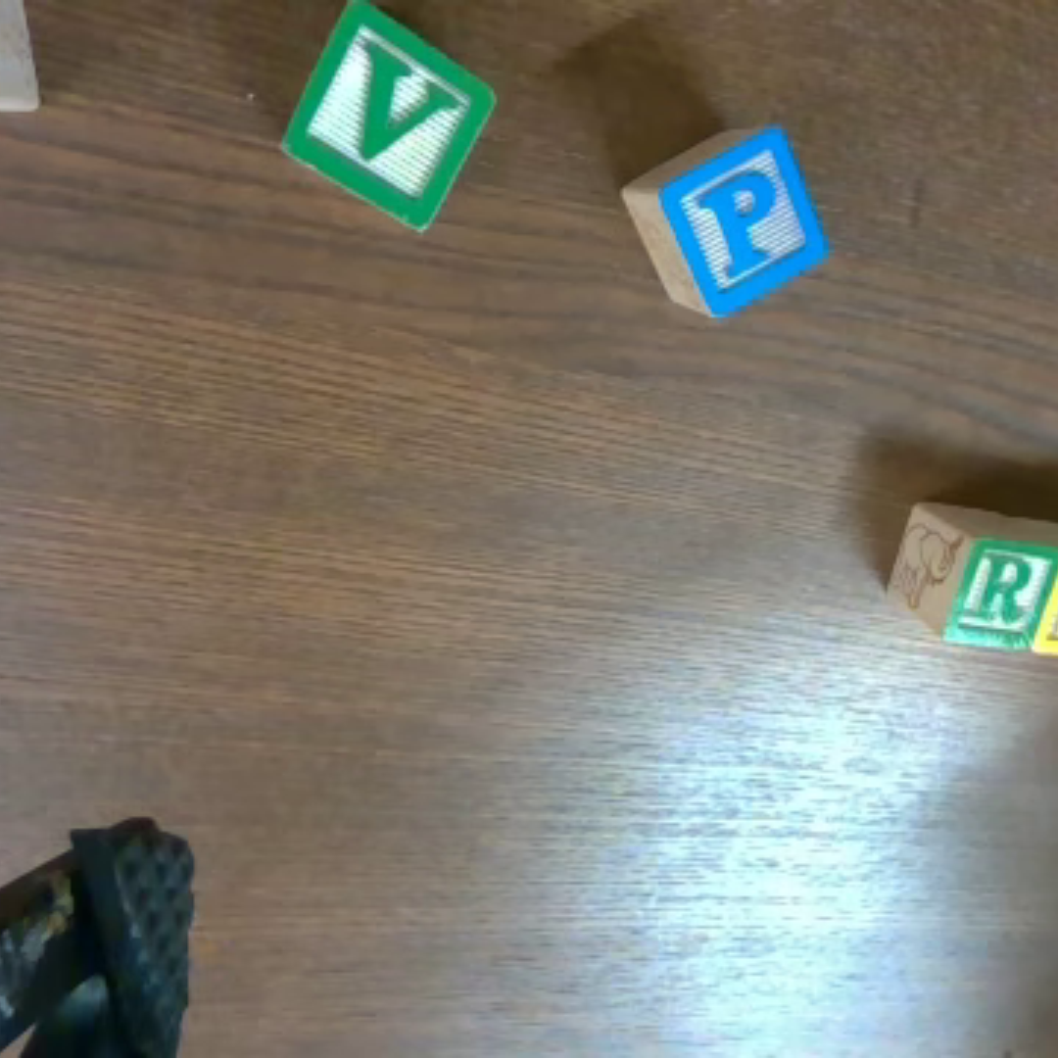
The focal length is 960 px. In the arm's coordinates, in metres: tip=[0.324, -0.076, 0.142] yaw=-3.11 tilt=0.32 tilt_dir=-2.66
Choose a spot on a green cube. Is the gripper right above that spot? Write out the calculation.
Green cube: pixel (395, 104)
Where the gripper would land: (481, 477)
Error right in the picture ≈ -0.015 m
Error up in the picture ≈ 0.081 m
Picture right, in the arm's axes = (cos(yaw), sin(yaw)) = (cos(-3.11), sin(-3.11)) = (-1.000, -0.032)
Picture up, in the arm's axes = (-sin(yaw), cos(yaw)) = (0.032, -1.000)
Move = error right × picture right + error up × picture up = -0.015 × (-1.000, -0.032) + 0.081 × (0.032, -1.000) = (0.018, -0.081) m
Target = tip + move = (0.324, -0.076) + (0.018, -0.081) = (0.342, -0.157) m
Distance to move = √(0.018² + (-0.081)²) = 0.083 m
Lined up (within 0.02 m)? 0.083 ≥ 0.02, so no
